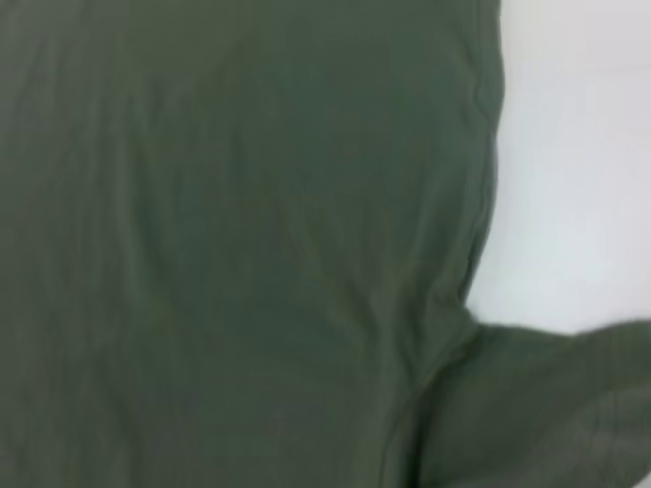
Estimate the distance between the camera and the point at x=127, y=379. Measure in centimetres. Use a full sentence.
The image puts the point at x=127, y=379 at a depth of 35.5 centimetres.
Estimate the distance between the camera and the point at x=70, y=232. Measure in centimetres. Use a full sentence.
The image puts the point at x=70, y=232 at a depth of 44.3 centimetres.
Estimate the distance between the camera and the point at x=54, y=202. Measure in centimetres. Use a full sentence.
The image puts the point at x=54, y=202 at a depth of 46.8 centimetres.
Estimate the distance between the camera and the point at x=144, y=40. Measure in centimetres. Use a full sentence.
The image puts the point at x=144, y=40 at a depth of 53.5 centimetres.
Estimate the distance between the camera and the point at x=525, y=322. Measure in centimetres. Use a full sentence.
The image puts the point at x=525, y=322 at a depth of 28.8 centimetres.
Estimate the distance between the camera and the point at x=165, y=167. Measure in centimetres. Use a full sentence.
The image puts the point at x=165, y=167 at a depth of 44.2 centimetres.
